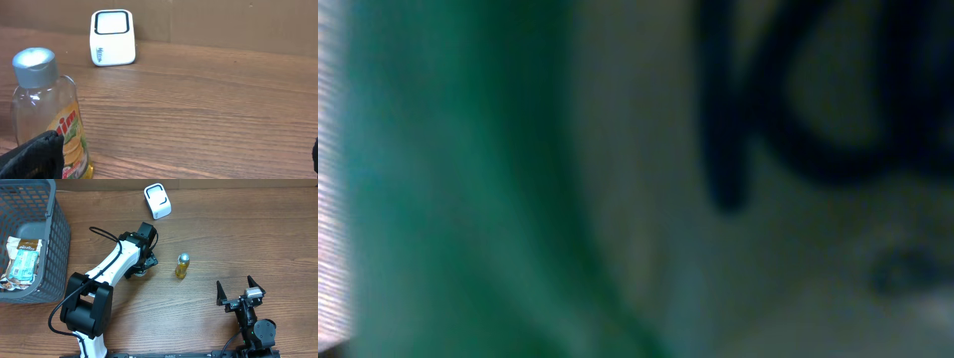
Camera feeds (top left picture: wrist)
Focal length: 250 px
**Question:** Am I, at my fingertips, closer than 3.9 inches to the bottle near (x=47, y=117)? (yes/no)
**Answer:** No

